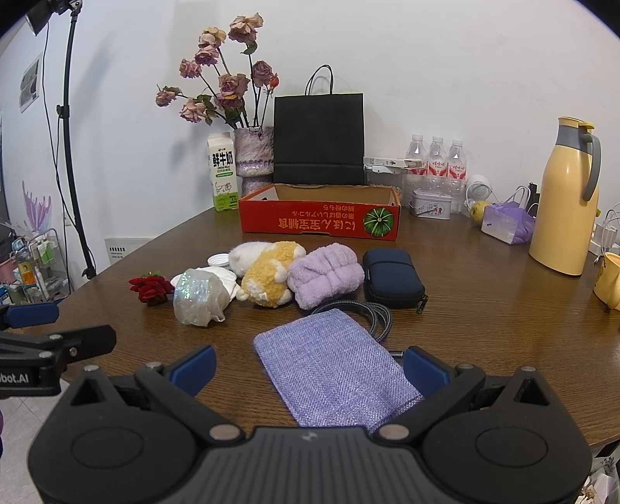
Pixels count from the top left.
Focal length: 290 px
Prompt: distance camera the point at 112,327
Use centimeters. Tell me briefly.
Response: 30.3 centimetres.

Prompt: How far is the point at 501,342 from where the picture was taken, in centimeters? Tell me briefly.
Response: It's 26.9 centimetres away.

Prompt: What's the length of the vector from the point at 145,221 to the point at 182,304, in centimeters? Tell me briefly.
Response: Estimated: 104.0 centimetres.

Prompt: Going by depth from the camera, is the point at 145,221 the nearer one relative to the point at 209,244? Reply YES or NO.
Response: NO

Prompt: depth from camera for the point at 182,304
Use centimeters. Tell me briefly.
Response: The point at 182,304 sits about 28.7 centimetres away.

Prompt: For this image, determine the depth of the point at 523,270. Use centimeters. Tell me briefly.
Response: The depth is 43.0 centimetres.

